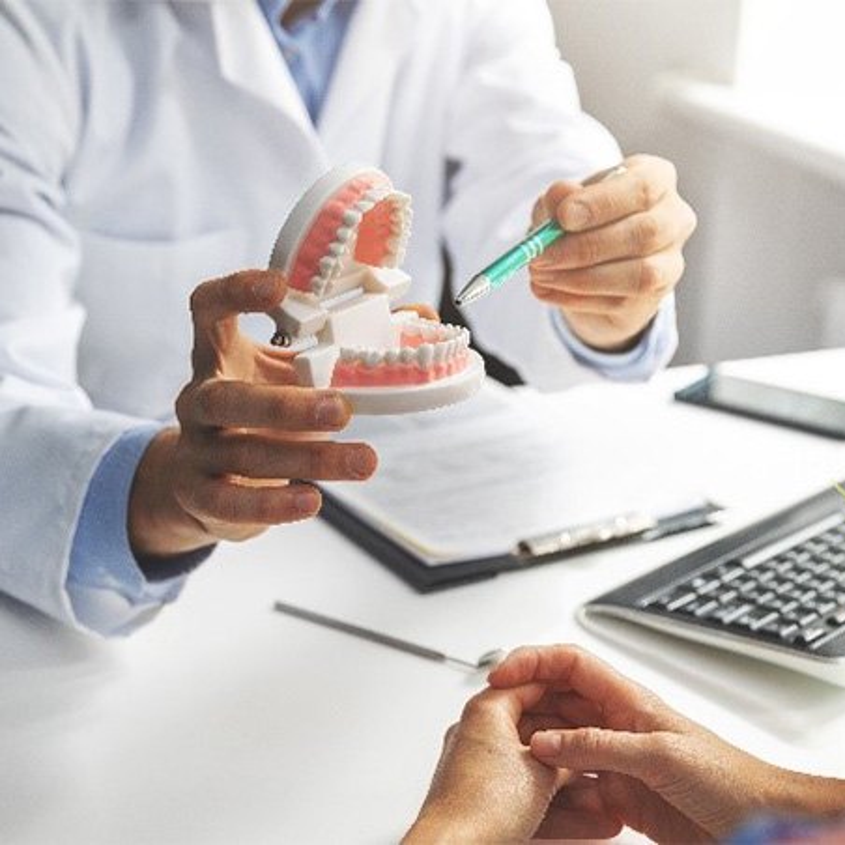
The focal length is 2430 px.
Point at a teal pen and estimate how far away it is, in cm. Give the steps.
Pixel: (522, 253)
Edges: (458, 305), (623, 165)
Span in the image = √((623 - 458)² + (305 - 165)²) = 216 px
Real span ≈ 11.9 cm
Depth = focal length · real span / span in the image = 2430 · 11.9 / 216 = 133.9 cm
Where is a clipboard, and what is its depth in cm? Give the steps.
Pixel: (515, 483)
Edges: (324, 509), (672, 460)
Span in the image = √((672 - 324)² + (509 - 460)²) = 351 px
Real span ≈ 22.0 cm
Depth = focal length · real span / span in the image = 2430 · 22.0 / 351 = 152.3 cm
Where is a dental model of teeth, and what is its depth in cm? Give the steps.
Pixel: (361, 300)
Edges: (311, 187), (414, 410)
Span in the image = √((414 - 311)² + (410 - 187)²) = 246 px
Real span ≈ 11.9 cm
Depth = focal length · real span / span in the image = 2430 · 11.9 / 246 = 117.5 cm
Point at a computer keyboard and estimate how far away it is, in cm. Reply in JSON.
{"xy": [784, 586], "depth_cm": 134.0}
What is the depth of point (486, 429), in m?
1.625
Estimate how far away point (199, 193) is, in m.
1.744
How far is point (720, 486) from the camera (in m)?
1.553
